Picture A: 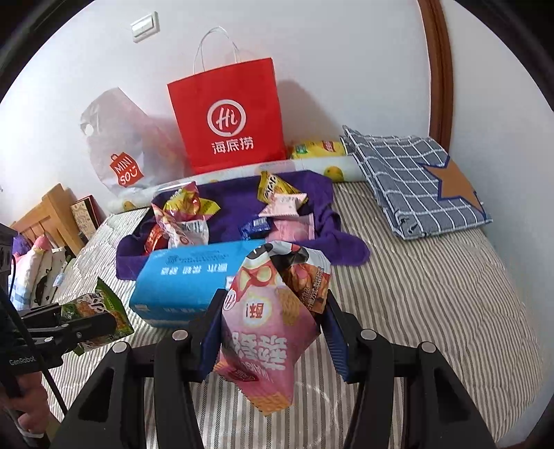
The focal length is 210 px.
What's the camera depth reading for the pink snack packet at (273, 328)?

The camera is 3.0 in from the pink snack packet at (273, 328).

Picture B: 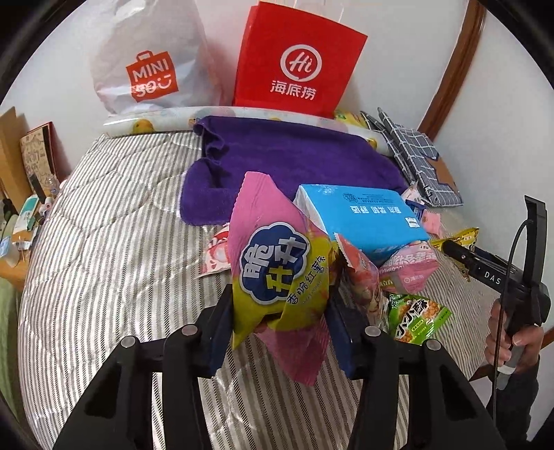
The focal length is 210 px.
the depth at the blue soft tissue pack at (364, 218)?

The depth is 7.7 in.

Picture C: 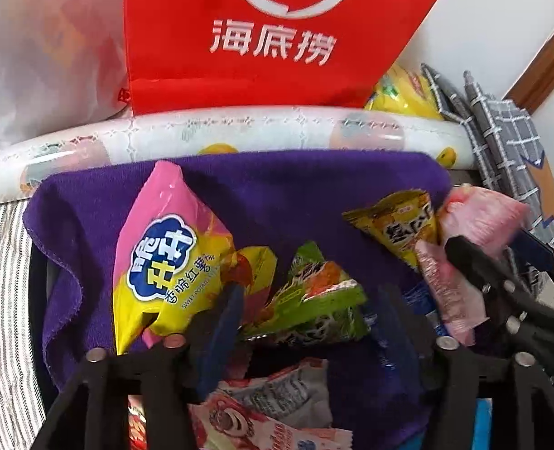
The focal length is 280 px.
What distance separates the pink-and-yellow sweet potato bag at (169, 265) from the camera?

The pink-and-yellow sweet potato bag at (169, 265) sits about 4.2 in away.

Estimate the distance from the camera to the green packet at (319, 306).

Close to 4.9 in.

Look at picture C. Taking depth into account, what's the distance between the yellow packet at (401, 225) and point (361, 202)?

My estimate is 2.0 in.

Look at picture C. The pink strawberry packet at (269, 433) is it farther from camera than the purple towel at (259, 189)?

no

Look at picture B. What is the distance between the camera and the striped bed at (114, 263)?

About 6.4 in.

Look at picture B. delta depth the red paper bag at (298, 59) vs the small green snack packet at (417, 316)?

That's about 5.9 in.

